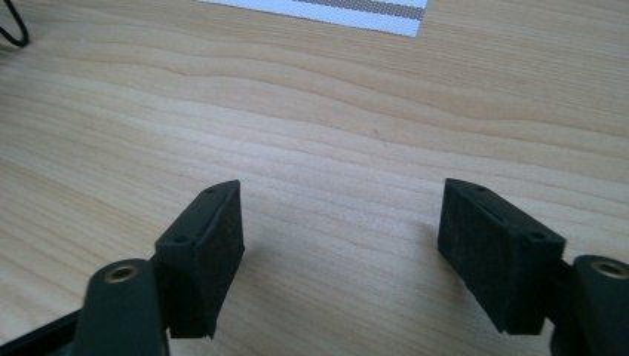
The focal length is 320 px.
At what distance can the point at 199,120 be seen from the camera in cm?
13.9

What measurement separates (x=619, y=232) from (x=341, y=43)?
0.133 metres

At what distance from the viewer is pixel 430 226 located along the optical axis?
0.359 ft

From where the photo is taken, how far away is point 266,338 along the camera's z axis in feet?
0.308

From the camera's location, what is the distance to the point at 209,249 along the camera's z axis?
6.8 centimetres

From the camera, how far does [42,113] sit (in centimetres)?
14.6

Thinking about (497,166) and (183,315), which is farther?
(497,166)

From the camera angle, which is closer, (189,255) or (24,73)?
(189,255)

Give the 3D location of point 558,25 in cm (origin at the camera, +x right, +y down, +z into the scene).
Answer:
(12.3, -7.6, 16.1)

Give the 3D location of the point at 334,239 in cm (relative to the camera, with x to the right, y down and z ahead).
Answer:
(0.7, 2.1, 10.9)

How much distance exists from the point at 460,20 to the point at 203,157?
14.6 cm

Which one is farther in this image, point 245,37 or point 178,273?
point 245,37

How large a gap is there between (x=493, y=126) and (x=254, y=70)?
0.108 metres

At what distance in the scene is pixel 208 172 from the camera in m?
0.125

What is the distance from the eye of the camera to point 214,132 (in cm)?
13.5

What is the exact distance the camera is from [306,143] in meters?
0.130

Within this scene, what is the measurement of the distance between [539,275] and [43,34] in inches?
9.67

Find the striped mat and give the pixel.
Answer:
(356, 14)
